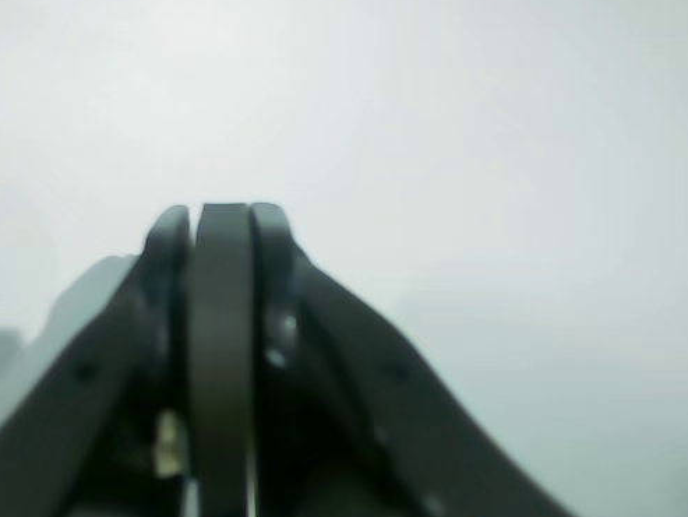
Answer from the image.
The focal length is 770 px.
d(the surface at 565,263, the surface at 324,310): 0.115m
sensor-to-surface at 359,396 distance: 0.079m
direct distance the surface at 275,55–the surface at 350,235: 0.041m
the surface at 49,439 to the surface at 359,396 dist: 0.031m
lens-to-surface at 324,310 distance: 0.093m
